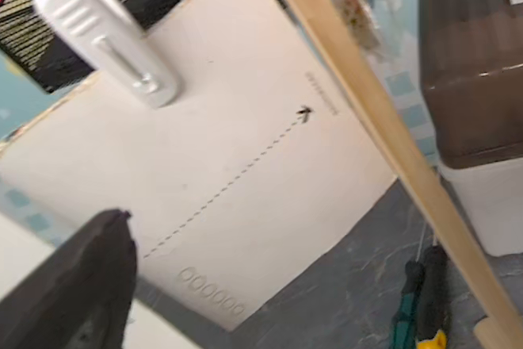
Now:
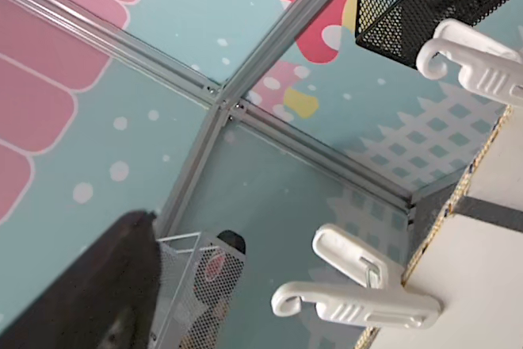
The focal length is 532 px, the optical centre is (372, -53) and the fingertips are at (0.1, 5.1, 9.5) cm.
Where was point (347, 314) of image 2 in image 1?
out of view
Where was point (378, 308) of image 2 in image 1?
out of view
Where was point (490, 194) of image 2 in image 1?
[26, 181]
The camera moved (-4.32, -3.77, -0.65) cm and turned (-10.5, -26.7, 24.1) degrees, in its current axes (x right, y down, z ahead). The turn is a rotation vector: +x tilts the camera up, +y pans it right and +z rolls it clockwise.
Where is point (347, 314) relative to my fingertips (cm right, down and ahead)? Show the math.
Match in image 1: out of view, so can't triangulate
Estimated depth: about 19.9 cm
Right of the camera: about -0.9 cm
Down from the camera: about 12.8 cm
From the fingertips = (right, down, depth) - fingertips = (-0.9, 12.8, 19.9) - (0.1, 5.1, 9.5) = (-1.0, 7.7, 10.4) cm
Between the fingers? no
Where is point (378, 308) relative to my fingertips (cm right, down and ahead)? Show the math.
Match in image 1: out of view, so can't triangulate
Estimated depth: about 20.7 cm
Right of the camera: about 0.2 cm
Down from the camera: about 13.1 cm
From the fingertips = (right, down, depth) - fingertips = (0.2, 13.1, 20.7) - (0.1, 5.1, 9.5) = (0.1, 8.0, 11.2) cm
Between the fingers? no
